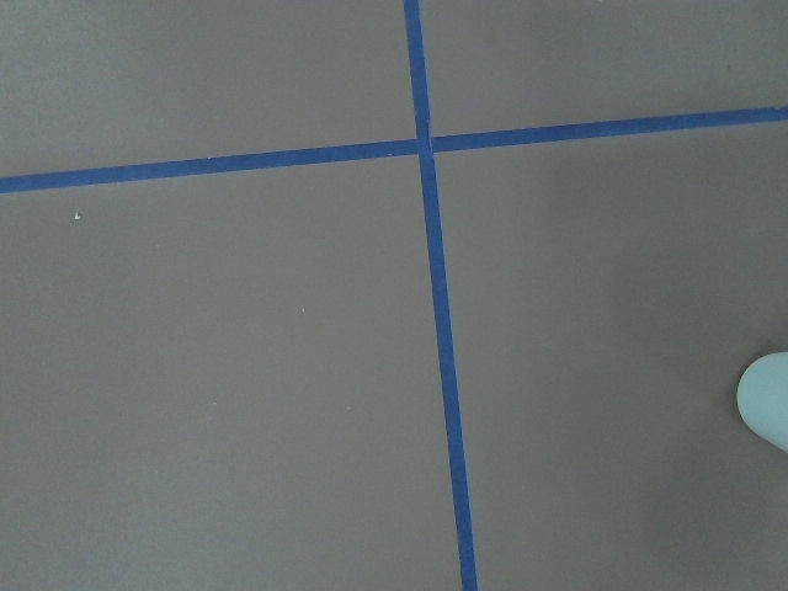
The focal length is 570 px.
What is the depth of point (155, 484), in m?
0.37
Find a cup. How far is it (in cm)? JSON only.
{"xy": [766, 400], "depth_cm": 35.0}
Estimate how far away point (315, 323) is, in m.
0.38
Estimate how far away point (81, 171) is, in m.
0.37
